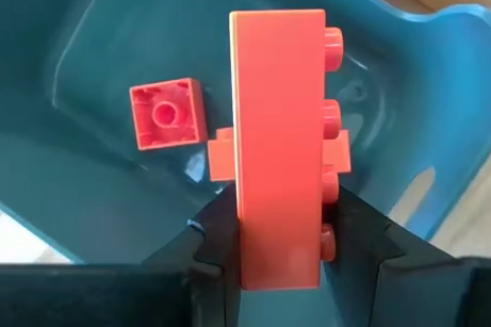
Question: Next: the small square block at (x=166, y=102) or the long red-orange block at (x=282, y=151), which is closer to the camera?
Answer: Of the small square block at (x=166, y=102) and the long red-orange block at (x=282, y=151), the shallower in depth is the long red-orange block.

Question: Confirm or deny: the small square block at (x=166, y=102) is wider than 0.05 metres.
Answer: no

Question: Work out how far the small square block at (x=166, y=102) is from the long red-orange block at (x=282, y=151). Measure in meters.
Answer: Between the small square block at (x=166, y=102) and the long red-orange block at (x=282, y=151), the distance is 0.105 metres.

